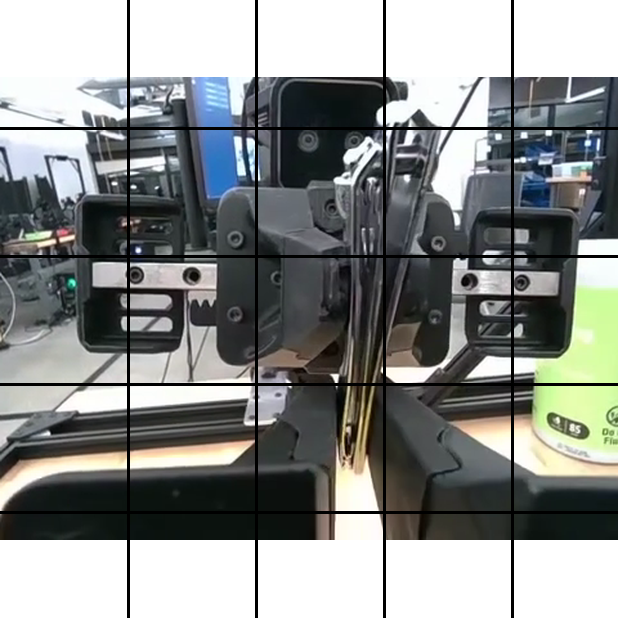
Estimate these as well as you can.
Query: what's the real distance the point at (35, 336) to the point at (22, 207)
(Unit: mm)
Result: That's roughly 1655 millimetres.
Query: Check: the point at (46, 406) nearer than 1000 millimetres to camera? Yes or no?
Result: No
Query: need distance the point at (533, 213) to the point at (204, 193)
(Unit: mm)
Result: They're about 971 millimetres apart.
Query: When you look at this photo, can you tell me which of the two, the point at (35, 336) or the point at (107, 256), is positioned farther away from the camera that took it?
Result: It would be the point at (35, 336).
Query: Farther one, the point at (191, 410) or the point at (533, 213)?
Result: That would be the point at (191, 410).
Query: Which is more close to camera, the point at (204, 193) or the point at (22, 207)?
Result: It looks like the point at (204, 193) is nearer.
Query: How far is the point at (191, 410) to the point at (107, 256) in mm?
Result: I'd say 437 millimetres.
